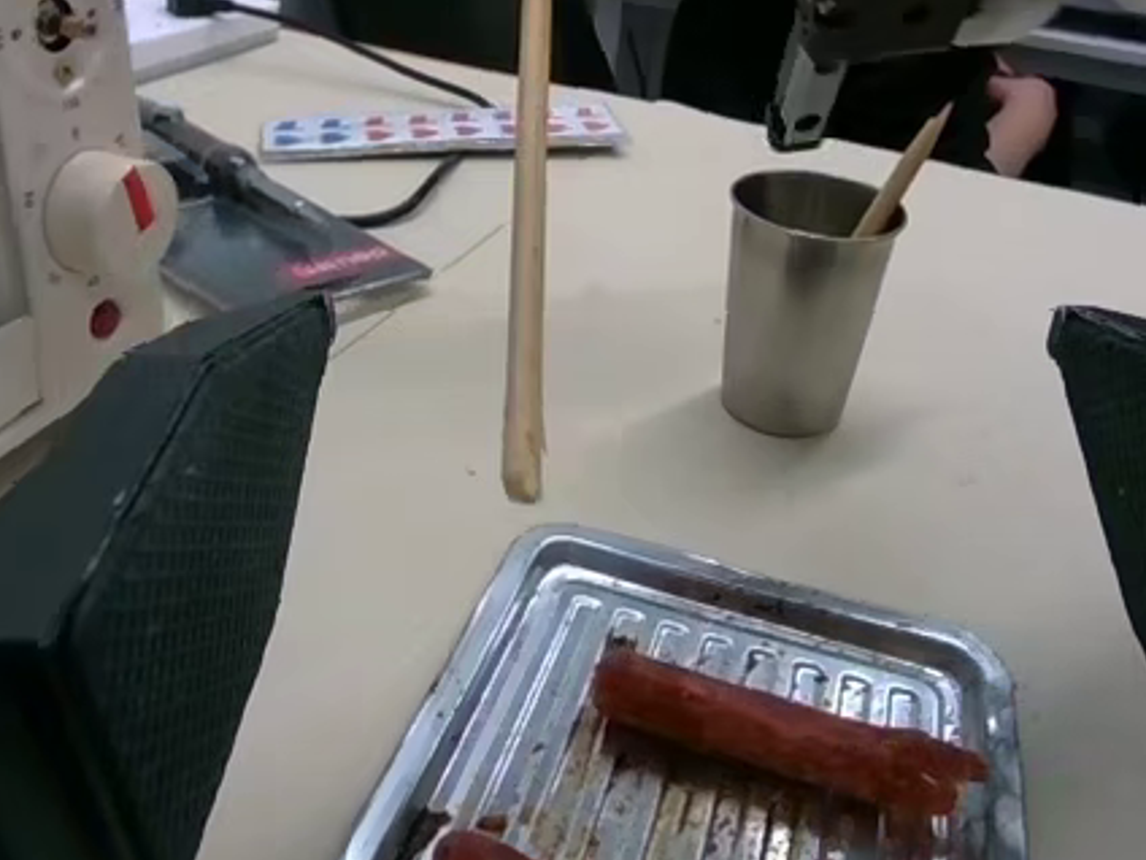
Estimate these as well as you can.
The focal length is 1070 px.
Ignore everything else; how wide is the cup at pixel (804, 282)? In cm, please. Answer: 5.6
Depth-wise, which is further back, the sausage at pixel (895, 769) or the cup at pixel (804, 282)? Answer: cup
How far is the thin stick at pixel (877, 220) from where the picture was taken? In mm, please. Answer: 380
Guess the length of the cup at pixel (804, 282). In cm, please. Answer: 10.7
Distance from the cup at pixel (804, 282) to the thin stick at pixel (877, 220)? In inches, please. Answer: 1.3
